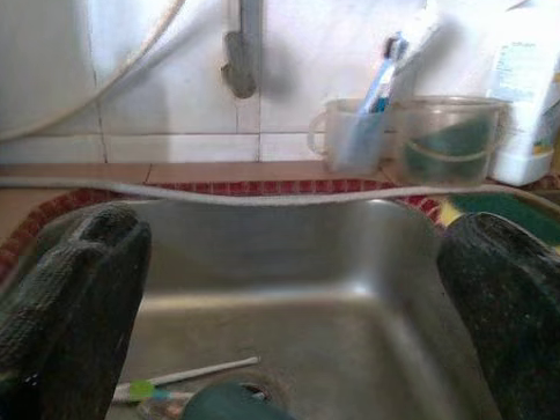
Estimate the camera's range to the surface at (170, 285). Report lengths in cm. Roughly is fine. Around 54 centimetres
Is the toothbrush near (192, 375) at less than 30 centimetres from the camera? No
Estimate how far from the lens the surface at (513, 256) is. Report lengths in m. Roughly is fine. Around 0.08 metres
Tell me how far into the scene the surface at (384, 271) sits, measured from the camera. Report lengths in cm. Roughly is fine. Around 54 centimetres
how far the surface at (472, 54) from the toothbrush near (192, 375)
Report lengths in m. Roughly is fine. Around 0.49 metres
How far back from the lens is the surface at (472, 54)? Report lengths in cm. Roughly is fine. Around 57 centimetres
